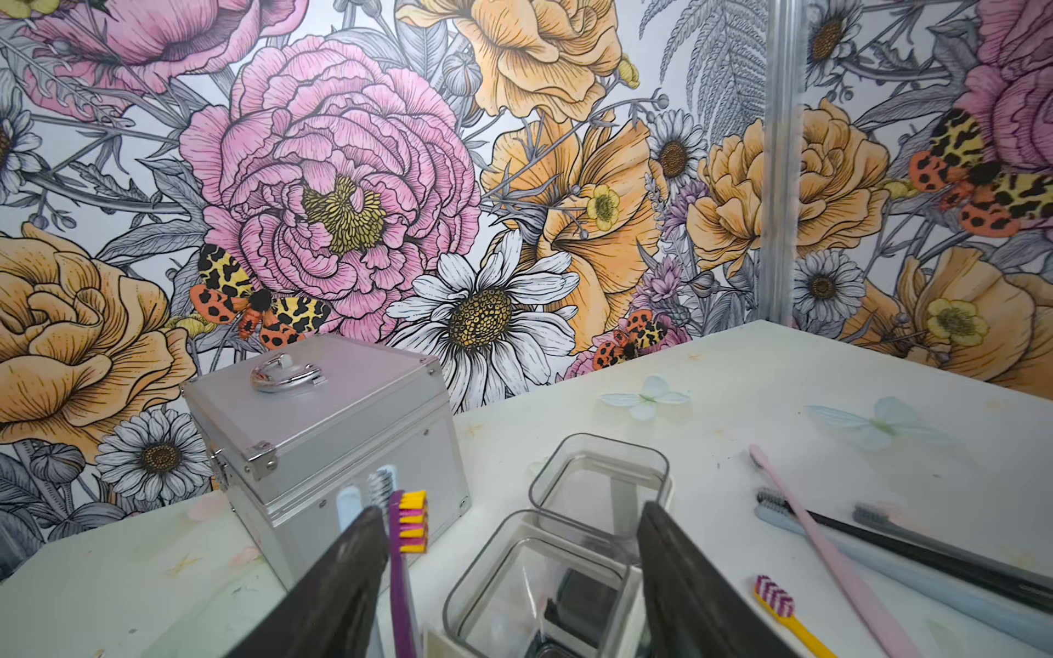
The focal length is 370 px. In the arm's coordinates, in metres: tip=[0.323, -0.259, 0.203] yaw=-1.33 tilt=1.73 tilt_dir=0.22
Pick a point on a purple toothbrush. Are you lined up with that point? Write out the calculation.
Purple toothbrush: at (401, 563)
Going straight down, the gripper lands: below the picture
Error right in the picture ≈ -0.054 m
Error up in the picture ≈ 0.039 m
Picture right, in the arm's axes = (cos(yaw), sin(yaw)) = (cos(-1.33), sin(-1.33)) = (0.238, -0.971)
Picture up, in the arm's axes = (-sin(yaw), cos(yaw)) = (0.971, 0.238)
Move = error right × picture right + error up × picture up = -0.054 × (0.238, -0.971) + 0.039 × (0.971, 0.238) = (0.025, 0.062) m
Goal = tip + move = (0.323, -0.259) + (0.025, 0.062) = (0.348, -0.197) m
Length of the move = √(0.025² + 0.062²) = 0.067 m
Lined up (within 0.02 m)? 0.067 ≥ 0.02, so no
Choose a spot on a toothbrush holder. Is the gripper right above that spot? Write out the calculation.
Toothbrush holder: at (627, 604)
Going straight down, the gripper lands: below the picture
Error right in the picture ≈ 0.037 m
Error up in the picture ≈ 0.053 m
Picture right, in the arm's axes = (cos(yaw), sin(yaw)) = (cos(-1.33), sin(-1.33)) = (0.238, -0.971)
Picture up, in the arm's axes = (-sin(yaw), cos(yaw)) = (0.971, 0.238)
Move = error right × picture right + error up × picture up = 0.037 × (0.238, -0.971) + 0.053 × (0.971, 0.238) = (0.060, -0.023) m
Goal = tip + move = (0.323, -0.259) + (0.060, -0.023) = (0.383, -0.282) m
Length of the move = √(0.060² + (-0.023)²) = 0.064 m
Lined up (within 0.02 m)? 0.064 ≥ 0.02, so no
